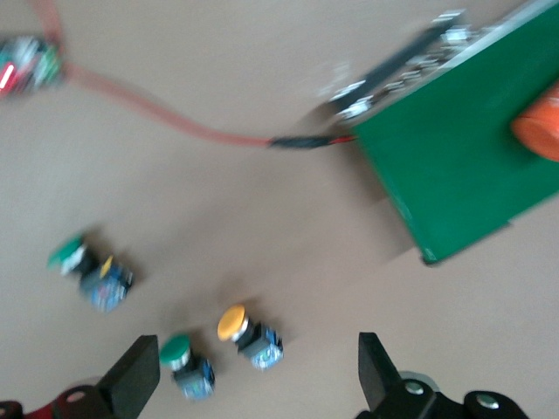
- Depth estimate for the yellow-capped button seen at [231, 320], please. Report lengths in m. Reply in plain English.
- Looking through the camera, the yellow-capped button seen at [231, 320] is about 0.38 m away.
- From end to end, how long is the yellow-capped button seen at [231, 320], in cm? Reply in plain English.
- Tip to tip, the yellow-capped button seen at [231, 320] measures about 4 cm.
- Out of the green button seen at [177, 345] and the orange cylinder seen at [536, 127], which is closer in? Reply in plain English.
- Of the green button seen at [177, 345] and the orange cylinder seen at [536, 127], the lower depth value goes to the orange cylinder.
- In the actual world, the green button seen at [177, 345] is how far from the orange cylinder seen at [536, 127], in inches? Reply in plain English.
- The real-world distance between the green button seen at [177, 345] and the orange cylinder seen at [536, 127] is approximately 16 in.
